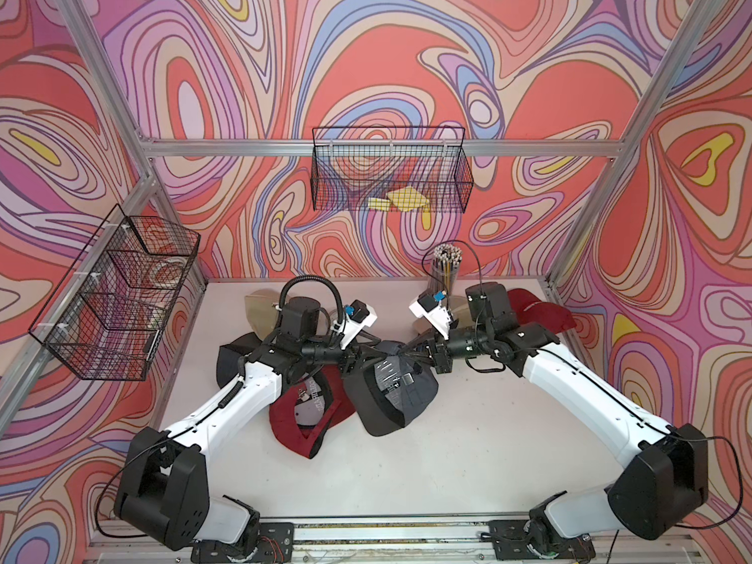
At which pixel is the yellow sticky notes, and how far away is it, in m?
(406, 198), 0.925 m
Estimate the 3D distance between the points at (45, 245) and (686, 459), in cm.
100.4
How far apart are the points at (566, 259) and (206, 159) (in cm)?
110.9
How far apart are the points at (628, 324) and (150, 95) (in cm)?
125.5
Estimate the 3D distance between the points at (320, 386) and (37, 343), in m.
0.56
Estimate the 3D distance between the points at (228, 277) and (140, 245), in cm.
38.5
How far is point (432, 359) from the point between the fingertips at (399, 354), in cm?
7.0
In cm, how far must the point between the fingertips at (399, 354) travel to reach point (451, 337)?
11.4
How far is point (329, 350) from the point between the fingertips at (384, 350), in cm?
12.9
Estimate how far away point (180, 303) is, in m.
1.15
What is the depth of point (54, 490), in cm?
66.2
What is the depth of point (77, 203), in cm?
71.6
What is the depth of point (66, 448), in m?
0.70
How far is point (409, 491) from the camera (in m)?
0.82
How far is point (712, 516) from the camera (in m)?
0.71
